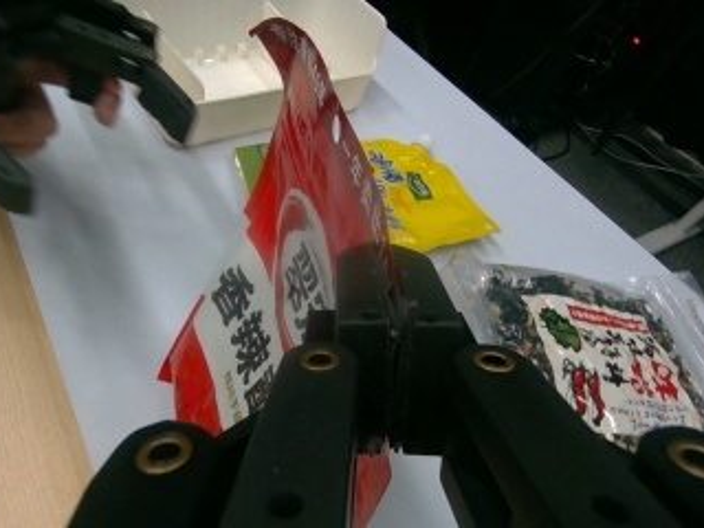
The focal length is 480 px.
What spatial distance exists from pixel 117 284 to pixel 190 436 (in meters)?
0.29

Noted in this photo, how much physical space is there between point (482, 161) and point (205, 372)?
38.7cm

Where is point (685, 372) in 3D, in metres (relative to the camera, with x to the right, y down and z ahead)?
(0.246, 0.081, 0.363)

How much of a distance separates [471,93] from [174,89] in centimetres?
154.3

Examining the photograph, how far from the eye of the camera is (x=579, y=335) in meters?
0.34

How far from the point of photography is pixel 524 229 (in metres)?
0.45

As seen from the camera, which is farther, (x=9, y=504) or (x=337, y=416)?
(x=9, y=504)

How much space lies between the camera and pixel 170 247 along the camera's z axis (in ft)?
1.13

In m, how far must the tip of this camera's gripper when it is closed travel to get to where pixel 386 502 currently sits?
0.20

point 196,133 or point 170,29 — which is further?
point 170,29

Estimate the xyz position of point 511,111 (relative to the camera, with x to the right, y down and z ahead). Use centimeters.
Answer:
(53.8, -51.8, 163.9)

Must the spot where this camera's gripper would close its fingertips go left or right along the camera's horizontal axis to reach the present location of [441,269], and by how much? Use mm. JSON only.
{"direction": "right", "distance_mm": 68}

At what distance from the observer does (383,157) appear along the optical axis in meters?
0.45

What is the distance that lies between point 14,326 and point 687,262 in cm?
180.5

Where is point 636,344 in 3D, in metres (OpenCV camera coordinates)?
(0.208, 0.059, 0.357)

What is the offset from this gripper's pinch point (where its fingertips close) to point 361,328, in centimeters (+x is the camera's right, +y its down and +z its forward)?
(-0.2, 0.4, -3.5)

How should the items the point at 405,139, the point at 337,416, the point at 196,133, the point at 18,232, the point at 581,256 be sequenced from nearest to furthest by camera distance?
the point at 337,416 < the point at 18,232 < the point at 196,133 < the point at 581,256 < the point at 405,139

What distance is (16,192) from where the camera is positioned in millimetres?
182

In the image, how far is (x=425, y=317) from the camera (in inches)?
3.16

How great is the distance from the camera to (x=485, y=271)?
356 millimetres

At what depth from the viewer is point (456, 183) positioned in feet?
1.49

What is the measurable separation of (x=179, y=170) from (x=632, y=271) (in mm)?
416

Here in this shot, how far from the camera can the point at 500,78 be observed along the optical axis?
60.82 inches

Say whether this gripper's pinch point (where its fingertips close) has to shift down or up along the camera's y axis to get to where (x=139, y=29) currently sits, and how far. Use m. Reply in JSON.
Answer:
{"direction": "up", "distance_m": 0.135}

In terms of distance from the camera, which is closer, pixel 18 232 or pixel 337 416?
pixel 337 416

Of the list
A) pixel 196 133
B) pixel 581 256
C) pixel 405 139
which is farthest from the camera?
pixel 405 139

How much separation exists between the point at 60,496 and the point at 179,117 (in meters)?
0.21
